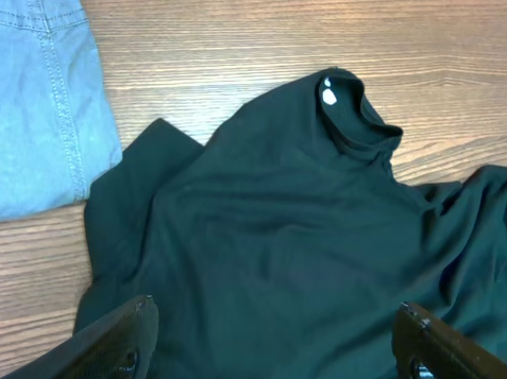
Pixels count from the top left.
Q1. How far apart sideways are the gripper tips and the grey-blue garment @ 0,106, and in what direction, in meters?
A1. left by 0.215

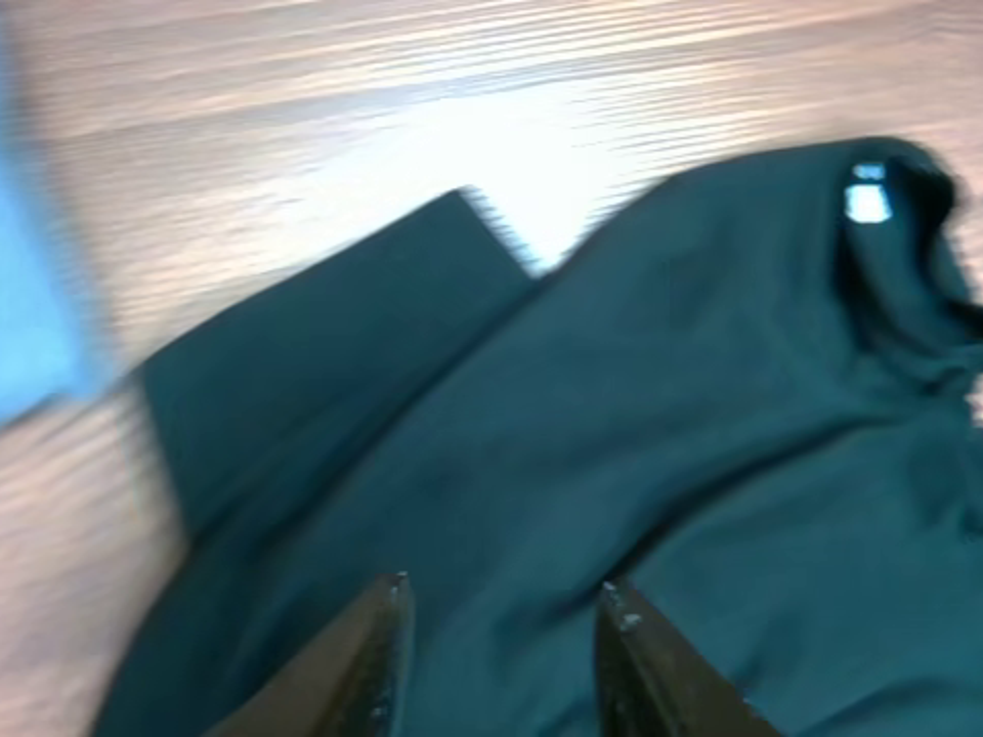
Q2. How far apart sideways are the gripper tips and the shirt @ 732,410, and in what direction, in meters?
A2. right by 0.107

